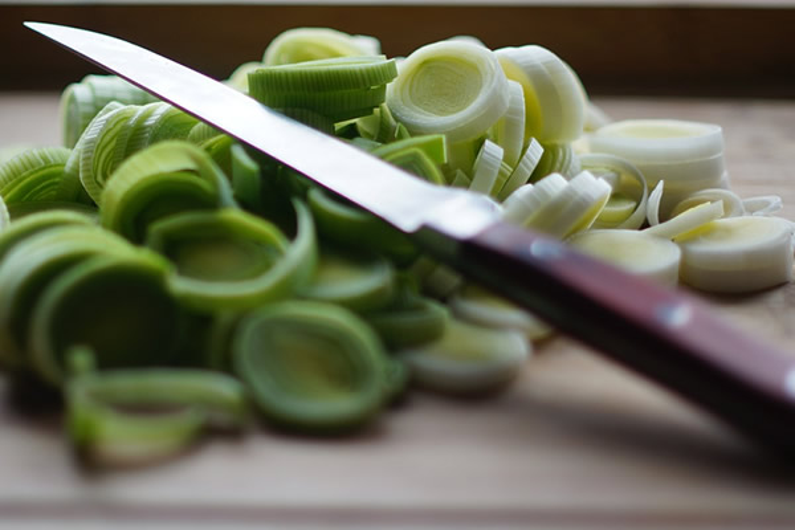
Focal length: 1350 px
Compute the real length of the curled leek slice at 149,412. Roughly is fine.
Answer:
32 mm
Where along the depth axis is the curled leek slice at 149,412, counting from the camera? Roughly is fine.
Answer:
246 mm
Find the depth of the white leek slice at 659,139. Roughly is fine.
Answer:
342 mm
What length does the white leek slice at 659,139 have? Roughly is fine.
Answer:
34 mm
